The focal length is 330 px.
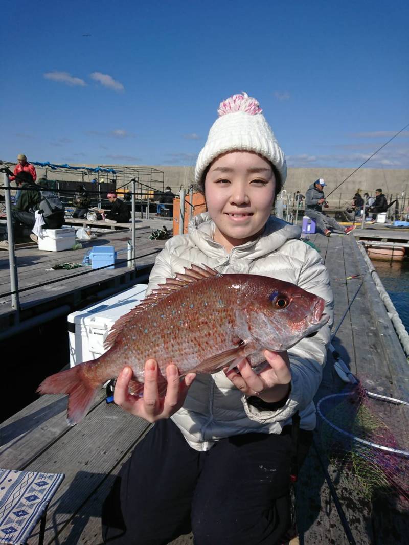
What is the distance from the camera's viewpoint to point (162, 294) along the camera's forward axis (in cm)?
181

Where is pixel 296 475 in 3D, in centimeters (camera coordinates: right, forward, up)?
(50, 181, -110)

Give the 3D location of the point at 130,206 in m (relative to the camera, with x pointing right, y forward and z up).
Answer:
(-3.58, 16.11, 3.16)

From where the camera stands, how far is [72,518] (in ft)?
6.30

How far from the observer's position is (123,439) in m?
2.57

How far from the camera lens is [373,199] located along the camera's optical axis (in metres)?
24.6

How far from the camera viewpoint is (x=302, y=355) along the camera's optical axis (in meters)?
1.90

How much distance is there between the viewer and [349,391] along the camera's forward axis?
125 inches

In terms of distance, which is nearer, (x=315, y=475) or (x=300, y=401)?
(x=300, y=401)

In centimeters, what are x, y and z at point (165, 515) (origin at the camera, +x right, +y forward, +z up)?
(-21, 176, -128)

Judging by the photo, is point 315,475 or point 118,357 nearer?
point 118,357

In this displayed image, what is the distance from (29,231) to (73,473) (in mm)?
8946

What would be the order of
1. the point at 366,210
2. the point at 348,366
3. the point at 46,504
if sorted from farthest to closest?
the point at 366,210 > the point at 348,366 > the point at 46,504

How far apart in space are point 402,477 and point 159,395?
1747mm

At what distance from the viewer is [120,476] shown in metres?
1.95

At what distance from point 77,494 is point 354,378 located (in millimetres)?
2615

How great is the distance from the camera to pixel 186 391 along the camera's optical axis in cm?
168

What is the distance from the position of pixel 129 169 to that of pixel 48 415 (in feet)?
118

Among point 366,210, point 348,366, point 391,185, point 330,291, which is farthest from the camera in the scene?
point 391,185

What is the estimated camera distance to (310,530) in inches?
73.3

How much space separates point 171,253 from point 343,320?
3.85m

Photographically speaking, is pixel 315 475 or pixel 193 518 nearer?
pixel 193 518

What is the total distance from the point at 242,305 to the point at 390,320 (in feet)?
15.5
